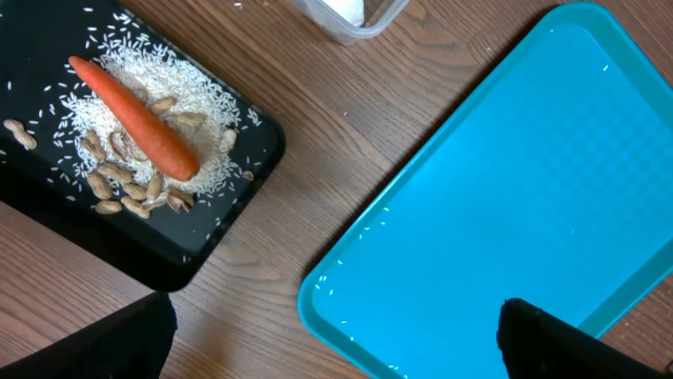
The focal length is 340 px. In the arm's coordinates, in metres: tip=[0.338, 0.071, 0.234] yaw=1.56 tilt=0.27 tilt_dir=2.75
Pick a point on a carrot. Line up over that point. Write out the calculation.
Carrot: at (169, 153)
Going straight down, the gripper lands at: (311, 176)
Offset right in the image ≈ -0.116 m
Offset up in the image ≈ 0.026 m
Image right, in the arm's axes = (cos(yaw), sin(yaw)) = (cos(1.56), sin(1.56)) = (0.011, 1.000)
Image up, in the arm's axes = (-sin(yaw), cos(yaw)) = (-1.000, 0.011)
Move = offset right × image right + offset up × image up = -0.116 × (0.011, 1.000) + 0.026 × (-1.000, 0.011) = (-0.027, -0.116) m
New position = tip + move = (0.338, 0.071) + (-0.027, -0.116) = (0.311, -0.045) m
Distance to move = √((-0.027)² + (-0.116)²) = 0.119 m
Already lined up (within 0.02 m)? 0.119 ≥ 0.02, so no
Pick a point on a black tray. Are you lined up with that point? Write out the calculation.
Black tray: at (158, 247)
Going straight down, the gripper lands at: (311, 176)
Offset right in the image ≈ -0.149 m
Offset up in the image ≈ -0.069 m
Image right, in the arm's axes = (cos(yaw), sin(yaw)) = (cos(1.56), sin(1.56)) = (0.011, 1.000)
Image up, in the arm's axes = (-sin(yaw), cos(yaw)) = (-1.000, 0.011)
Move = offset right × image right + offset up × image up = -0.149 × (0.011, 1.000) + (-0.069) × (-1.000, 0.011) = (0.067, -0.150) m
New position = tip + move = (0.338, 0.071) + (0.067, -0.150) = (0.405, -0.079) m
Distance to move = √(0.067² + (-0.150)²) = 0.164 m
Lined up (within 0.02 m)? 0.164 ≥ 0.02, so no
